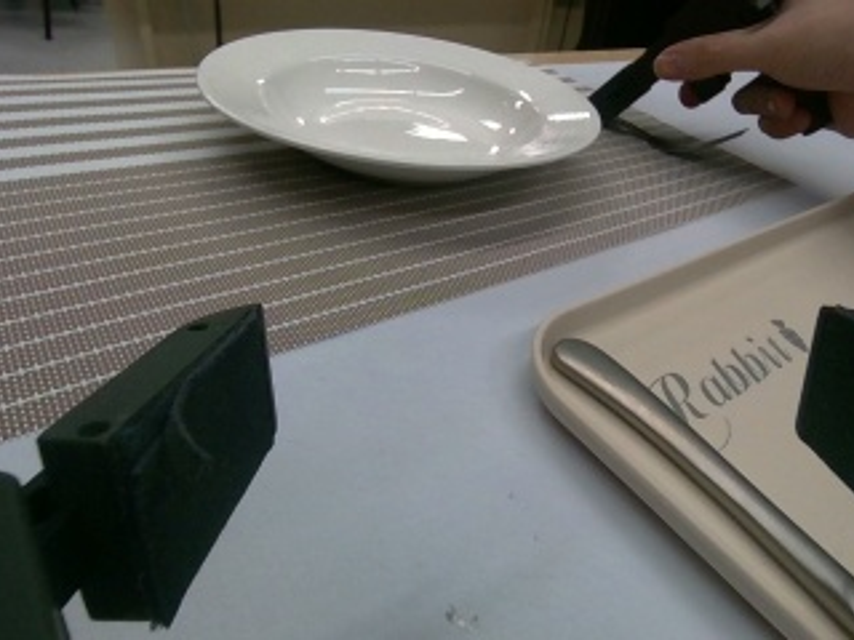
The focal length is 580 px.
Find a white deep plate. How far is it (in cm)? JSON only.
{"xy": [409, 108], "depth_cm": 36.3}
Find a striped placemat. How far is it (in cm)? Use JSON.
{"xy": [116, 220], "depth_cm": 23.4}
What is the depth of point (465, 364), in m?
0.200
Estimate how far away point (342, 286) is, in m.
0.223
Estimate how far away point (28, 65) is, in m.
2.108
